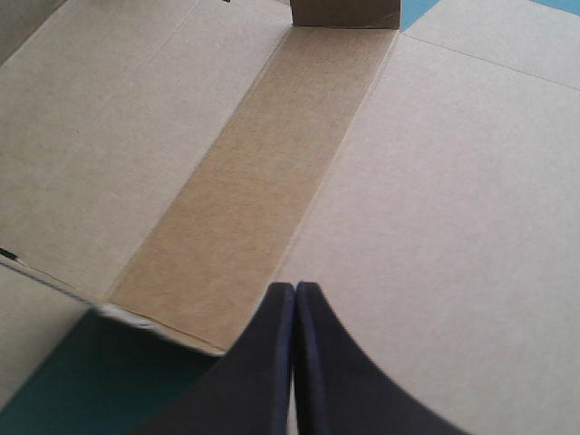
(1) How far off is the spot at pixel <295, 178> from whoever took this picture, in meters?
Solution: 0.327m.
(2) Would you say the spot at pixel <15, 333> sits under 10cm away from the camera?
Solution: No.
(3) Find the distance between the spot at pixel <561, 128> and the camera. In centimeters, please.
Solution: 37.0cm.
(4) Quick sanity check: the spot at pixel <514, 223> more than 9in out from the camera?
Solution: Yes.
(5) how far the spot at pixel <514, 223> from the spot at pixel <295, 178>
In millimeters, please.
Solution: 151mm.
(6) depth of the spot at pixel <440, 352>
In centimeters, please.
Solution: 24.2cm.
